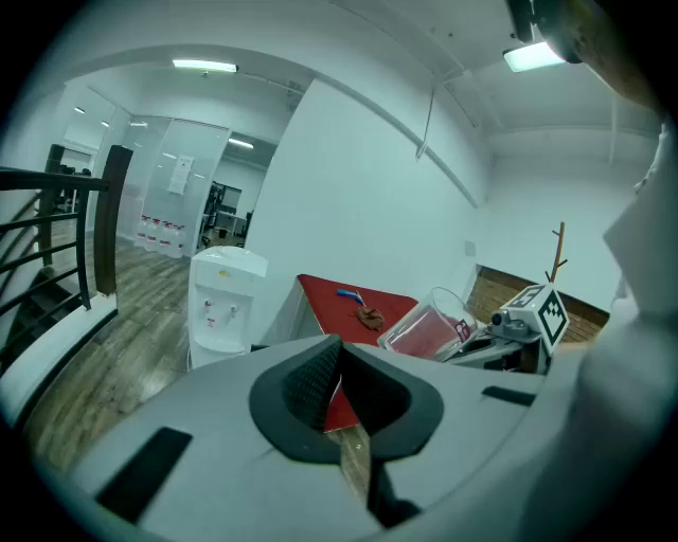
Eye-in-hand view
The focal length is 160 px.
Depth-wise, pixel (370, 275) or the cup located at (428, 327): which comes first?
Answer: the cup located at (428, 327)
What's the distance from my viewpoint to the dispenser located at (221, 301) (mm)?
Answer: 565 mm
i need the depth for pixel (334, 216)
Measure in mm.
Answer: 1060 mm
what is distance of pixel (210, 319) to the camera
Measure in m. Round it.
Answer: 0.58 m
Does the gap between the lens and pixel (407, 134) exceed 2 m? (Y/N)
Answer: N
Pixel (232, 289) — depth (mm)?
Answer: 556 mm
